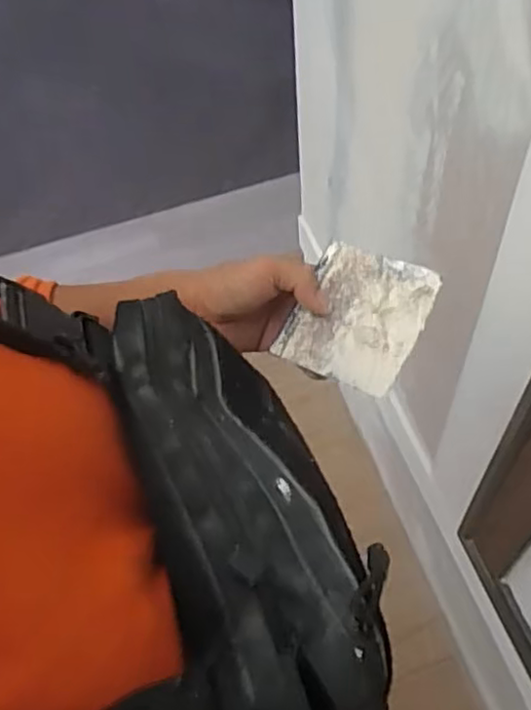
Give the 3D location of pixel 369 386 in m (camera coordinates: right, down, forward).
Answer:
(0.076, 0.022, 0.488)

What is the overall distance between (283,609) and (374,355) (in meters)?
0.228

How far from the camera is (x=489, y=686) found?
3.788 feet

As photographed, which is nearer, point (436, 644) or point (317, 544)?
point (317, 544)

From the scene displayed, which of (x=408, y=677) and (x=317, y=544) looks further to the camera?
(x=408, y=677)

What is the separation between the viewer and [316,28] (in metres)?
1.011

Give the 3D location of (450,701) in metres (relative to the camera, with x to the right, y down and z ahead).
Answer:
(0.349, 0.646, 1.325)

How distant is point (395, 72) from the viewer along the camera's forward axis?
89.5 cm

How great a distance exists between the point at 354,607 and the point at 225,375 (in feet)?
0.456

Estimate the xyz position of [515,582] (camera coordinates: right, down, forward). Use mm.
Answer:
(335, 301, 922)

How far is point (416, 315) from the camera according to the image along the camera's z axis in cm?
48.8

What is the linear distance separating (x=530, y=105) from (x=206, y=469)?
43.2 cm

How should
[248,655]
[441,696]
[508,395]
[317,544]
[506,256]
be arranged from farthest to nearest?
[441,696] > [508,395] > [506,256] > [317,544] > [248,655]

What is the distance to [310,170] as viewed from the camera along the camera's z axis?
47.78 inches

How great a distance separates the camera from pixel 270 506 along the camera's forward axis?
0.337m

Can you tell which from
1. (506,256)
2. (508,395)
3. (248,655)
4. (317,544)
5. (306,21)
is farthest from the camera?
(306,21)

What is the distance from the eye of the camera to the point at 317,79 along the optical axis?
1083mm

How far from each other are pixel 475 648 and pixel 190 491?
1.027 meters

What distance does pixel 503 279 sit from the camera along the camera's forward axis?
725mm

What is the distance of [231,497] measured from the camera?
32.8 centimetres

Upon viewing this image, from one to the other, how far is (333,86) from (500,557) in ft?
2.499

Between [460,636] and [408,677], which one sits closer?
[460,636]

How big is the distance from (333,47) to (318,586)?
2.965 feet
